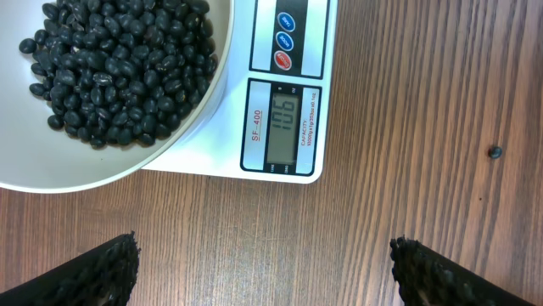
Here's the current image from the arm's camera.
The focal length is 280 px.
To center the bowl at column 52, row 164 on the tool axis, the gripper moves 12 cm left and 0 cm up.
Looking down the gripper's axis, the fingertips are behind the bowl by 6 cm.
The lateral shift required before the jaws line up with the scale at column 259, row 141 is 1 cm left.
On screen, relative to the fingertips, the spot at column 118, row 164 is higher.
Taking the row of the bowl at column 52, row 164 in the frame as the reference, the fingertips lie below it.
